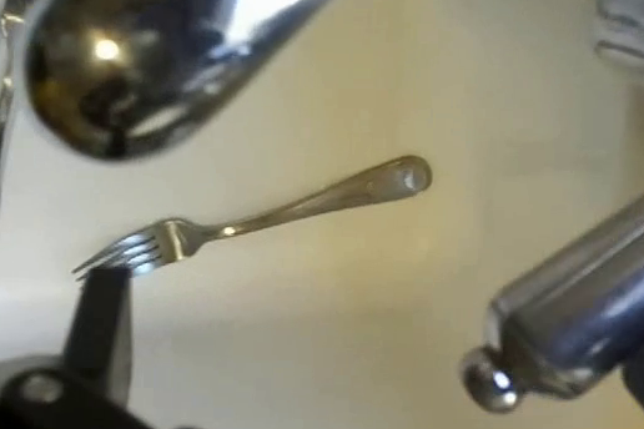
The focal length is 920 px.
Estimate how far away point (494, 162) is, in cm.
51.0
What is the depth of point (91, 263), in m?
0.54
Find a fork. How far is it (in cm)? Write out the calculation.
Location: (174, 237)
Endpoints: (73, 269), (428, 167)
Apparent size = √((428 - 73)² + (269 - 167)²) = 369 px
Real size ≈ 21.3 cm
Distance = focal length × real size / apparent size = 920 × 21.3 / 369 = 53.1 cm
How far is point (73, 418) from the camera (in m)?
0.11
